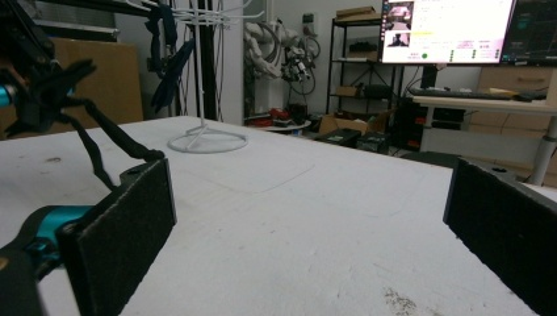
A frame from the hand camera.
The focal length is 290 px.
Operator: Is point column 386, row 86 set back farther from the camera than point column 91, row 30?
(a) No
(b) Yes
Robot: b
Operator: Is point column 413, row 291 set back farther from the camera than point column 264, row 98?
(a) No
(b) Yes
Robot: a
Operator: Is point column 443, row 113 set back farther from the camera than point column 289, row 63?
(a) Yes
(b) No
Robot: b
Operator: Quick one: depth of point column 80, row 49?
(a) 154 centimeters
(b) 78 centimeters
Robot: a
